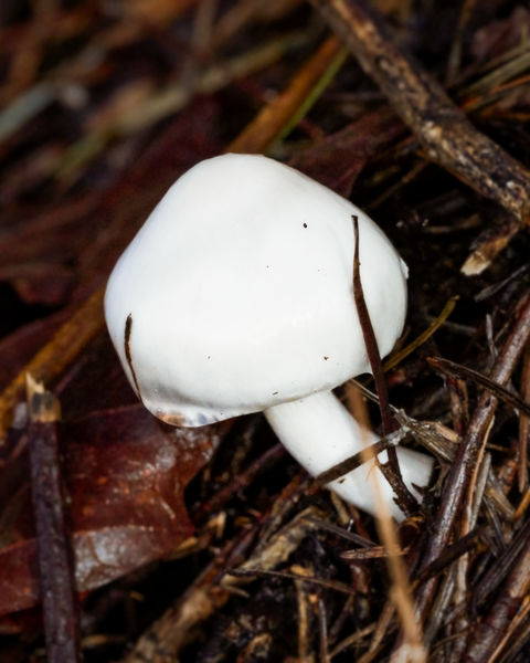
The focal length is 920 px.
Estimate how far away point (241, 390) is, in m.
0.109
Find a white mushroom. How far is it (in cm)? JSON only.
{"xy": [257, 311], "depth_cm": 10.7}
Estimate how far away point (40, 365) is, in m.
0.153
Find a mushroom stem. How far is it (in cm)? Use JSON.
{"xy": [339, 442], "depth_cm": 12.3}
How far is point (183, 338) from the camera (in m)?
0.109
